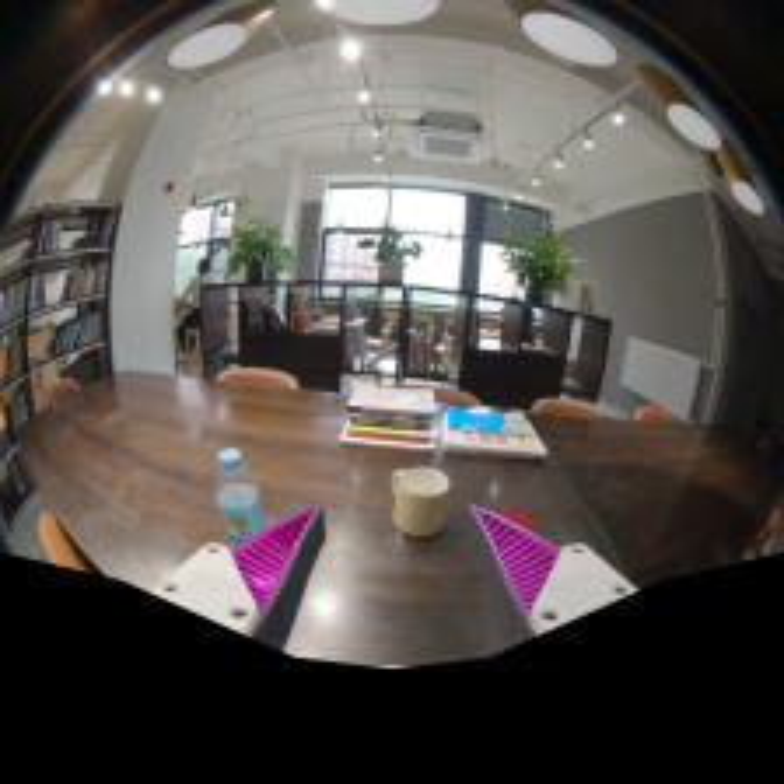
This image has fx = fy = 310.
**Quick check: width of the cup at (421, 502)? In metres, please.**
0.083 m.

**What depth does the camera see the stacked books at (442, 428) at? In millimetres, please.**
830 mm.

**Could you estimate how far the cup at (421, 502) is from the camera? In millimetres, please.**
441 mm.

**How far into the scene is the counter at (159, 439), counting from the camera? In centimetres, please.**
64.2 cm.

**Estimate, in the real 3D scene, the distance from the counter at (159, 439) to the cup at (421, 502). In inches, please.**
27.9 in.

